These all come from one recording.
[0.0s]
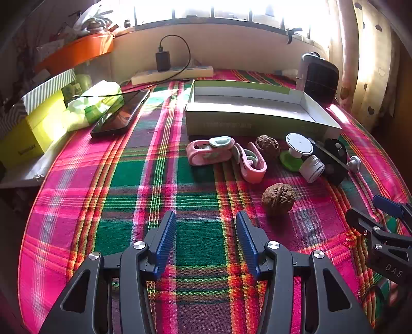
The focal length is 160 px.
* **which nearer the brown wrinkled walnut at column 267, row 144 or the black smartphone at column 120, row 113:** brown wrinkled walnut
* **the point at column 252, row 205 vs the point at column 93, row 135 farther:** point at column 93, row 135
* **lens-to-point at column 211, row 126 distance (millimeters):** 187
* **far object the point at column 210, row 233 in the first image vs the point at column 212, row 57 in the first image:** point at column 212, row 57 in the first image
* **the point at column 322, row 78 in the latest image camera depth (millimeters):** 249
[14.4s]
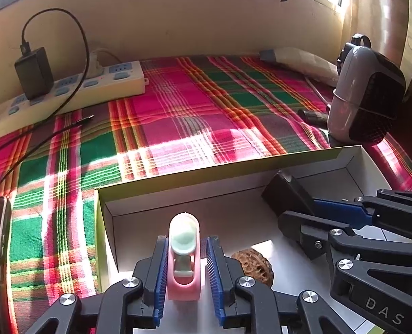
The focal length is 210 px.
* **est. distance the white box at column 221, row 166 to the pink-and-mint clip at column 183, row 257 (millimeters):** 60
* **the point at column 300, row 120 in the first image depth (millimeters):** 171
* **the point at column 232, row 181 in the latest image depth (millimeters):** 146
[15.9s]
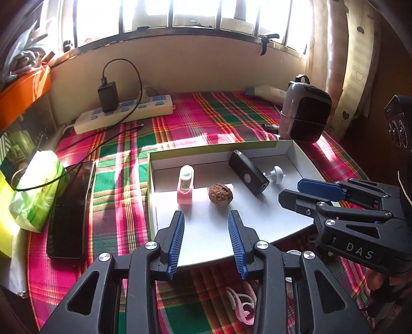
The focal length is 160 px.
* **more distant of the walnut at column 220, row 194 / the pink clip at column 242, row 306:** walnut
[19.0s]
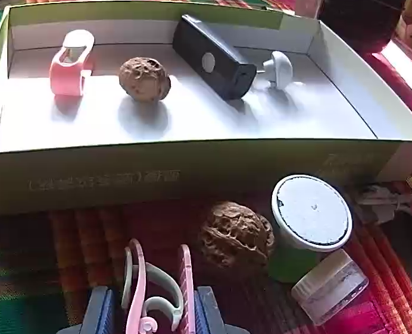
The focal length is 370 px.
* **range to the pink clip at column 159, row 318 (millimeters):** 118
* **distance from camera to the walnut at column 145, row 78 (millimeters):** 186
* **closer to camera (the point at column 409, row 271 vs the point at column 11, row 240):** point at column 11, row 240
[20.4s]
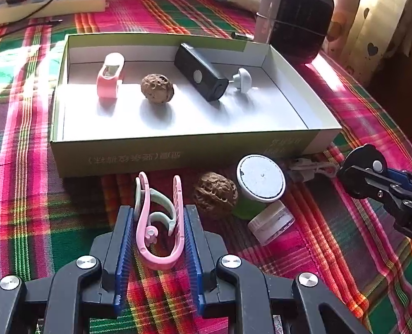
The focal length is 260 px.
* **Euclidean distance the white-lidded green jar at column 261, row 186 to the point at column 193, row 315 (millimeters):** 85
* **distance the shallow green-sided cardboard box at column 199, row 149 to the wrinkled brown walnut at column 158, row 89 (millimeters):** 68
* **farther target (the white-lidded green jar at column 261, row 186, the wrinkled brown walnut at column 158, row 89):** wrinkled brown walnut
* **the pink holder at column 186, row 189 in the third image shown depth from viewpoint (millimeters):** 184
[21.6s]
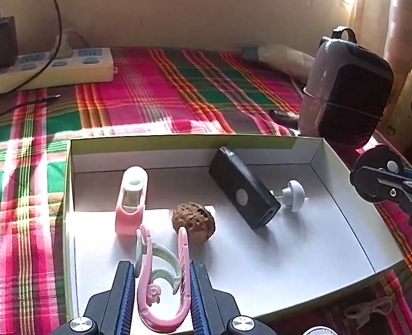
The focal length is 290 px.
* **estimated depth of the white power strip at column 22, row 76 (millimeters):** 290
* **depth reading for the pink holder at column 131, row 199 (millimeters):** 185
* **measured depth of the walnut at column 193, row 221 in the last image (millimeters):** 176
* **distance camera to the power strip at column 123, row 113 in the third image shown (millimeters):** 305
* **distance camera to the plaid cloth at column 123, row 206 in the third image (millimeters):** 183
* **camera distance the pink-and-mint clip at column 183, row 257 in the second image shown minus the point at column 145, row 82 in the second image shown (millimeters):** -177
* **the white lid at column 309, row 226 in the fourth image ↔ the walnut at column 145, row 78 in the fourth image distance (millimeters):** 112
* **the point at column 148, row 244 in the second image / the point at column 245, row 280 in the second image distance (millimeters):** 73
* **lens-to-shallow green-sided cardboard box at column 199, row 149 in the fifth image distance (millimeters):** 167
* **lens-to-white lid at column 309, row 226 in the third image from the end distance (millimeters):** 127
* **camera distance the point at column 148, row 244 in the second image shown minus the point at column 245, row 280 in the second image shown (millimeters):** 48
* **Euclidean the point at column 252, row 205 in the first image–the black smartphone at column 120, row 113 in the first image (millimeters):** 284
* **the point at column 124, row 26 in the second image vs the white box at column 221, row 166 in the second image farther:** point at column 124, row 26 in the second image
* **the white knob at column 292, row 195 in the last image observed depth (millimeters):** 223
